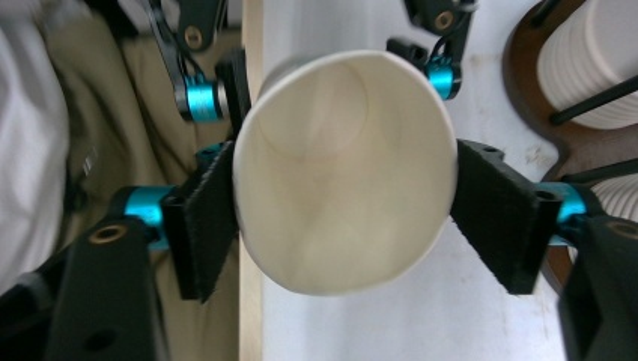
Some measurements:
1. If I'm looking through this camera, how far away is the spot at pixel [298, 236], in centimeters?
11 cm.
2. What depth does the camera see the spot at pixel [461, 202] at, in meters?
0.10 m.
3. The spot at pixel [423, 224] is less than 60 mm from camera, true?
No.
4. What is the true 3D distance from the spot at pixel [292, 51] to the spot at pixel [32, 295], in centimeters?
20 cm.
